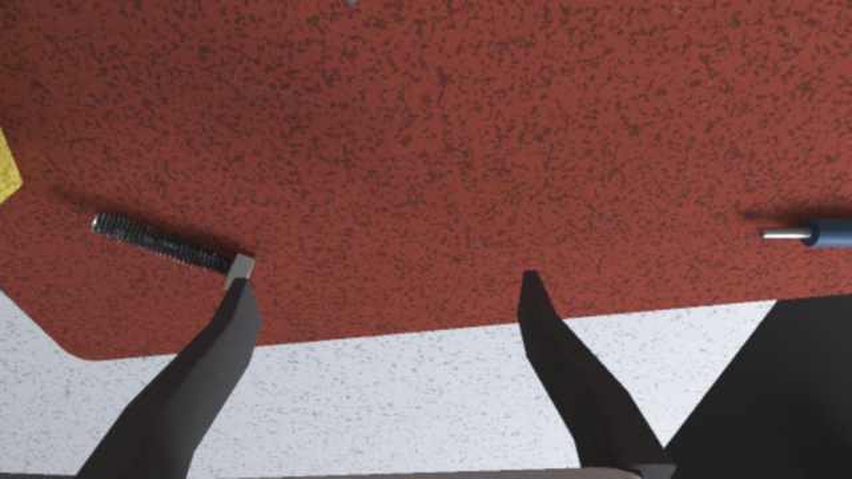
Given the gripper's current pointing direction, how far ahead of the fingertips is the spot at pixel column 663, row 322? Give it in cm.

~4.1 centimetres

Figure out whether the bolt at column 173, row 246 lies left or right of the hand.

Left

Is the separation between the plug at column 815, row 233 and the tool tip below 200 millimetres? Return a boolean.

True

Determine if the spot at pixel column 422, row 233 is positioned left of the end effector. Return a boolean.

False

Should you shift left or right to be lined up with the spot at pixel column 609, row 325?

Right

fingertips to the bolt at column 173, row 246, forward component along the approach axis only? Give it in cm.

~3.9 centimetres

